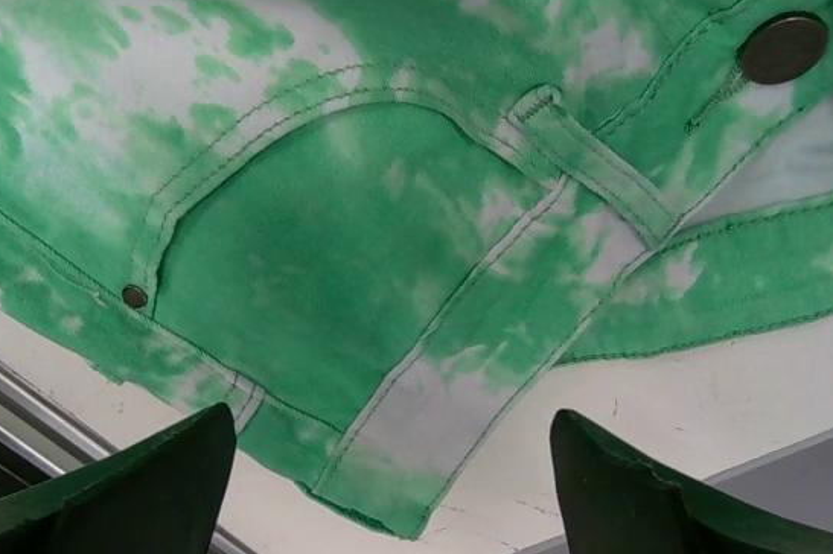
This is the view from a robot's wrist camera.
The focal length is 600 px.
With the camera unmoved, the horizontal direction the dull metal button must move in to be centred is left.
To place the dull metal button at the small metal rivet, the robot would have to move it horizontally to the left in the image.
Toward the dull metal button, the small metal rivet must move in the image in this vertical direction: up.
